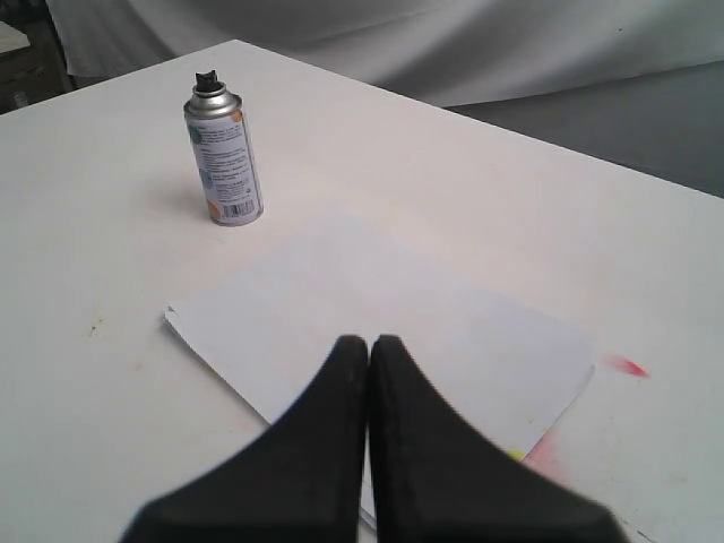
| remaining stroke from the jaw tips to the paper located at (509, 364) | 28cm |
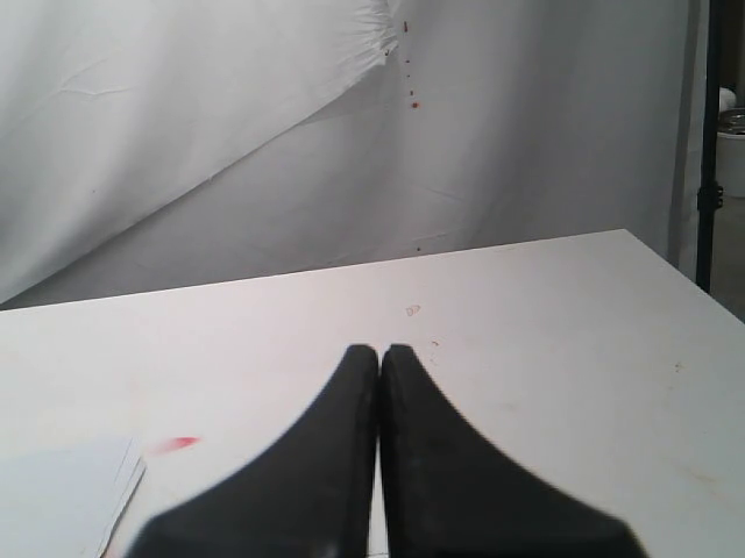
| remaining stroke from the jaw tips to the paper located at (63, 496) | 22cm |
